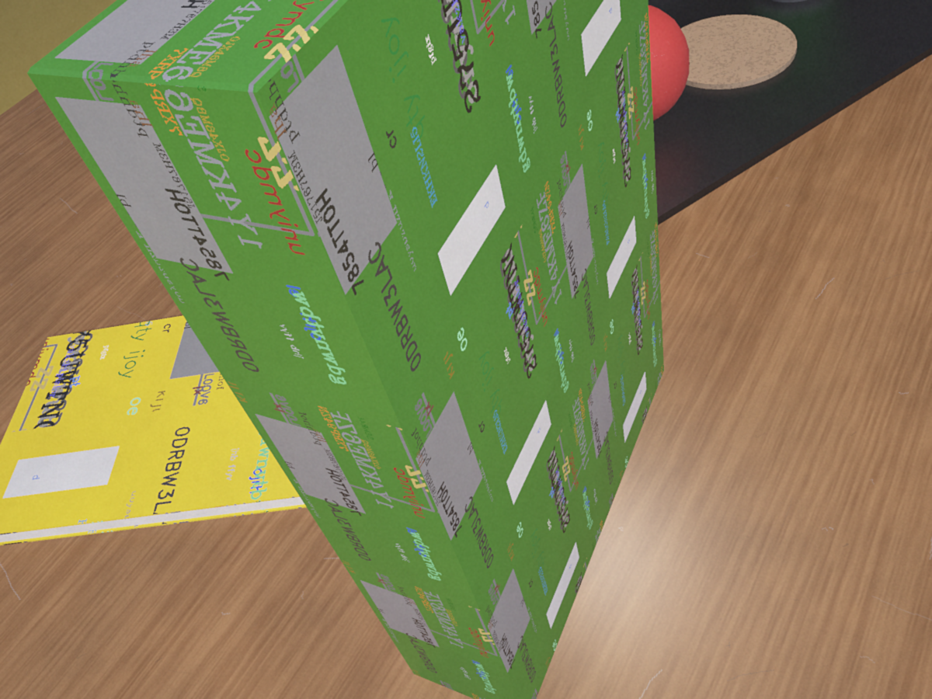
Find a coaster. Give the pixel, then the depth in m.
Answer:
[737,50], 0.619 m

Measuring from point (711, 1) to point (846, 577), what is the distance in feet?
1.643

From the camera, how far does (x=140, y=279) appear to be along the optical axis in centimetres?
59.6

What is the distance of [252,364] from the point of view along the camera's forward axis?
0.672 feet

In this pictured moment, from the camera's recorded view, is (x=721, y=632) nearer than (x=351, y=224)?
No

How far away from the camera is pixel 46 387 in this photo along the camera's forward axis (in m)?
0.523

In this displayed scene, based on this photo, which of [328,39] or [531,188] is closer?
[328,39]

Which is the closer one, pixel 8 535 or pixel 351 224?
pixel 351 224

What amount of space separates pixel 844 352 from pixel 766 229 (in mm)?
103

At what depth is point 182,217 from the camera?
0.552ft

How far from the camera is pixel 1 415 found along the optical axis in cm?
53.0

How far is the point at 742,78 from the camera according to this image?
0.594 meters

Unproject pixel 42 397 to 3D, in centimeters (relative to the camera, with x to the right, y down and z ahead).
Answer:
(-26.1, 2.9, 51.8)

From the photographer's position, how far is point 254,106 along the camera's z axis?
0.440ft

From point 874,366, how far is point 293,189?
1.203 ft

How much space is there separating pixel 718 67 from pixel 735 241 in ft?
0.584

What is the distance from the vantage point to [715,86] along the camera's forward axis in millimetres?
597

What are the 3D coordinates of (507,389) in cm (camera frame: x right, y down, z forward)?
(1.2, 1.2, 25.1)
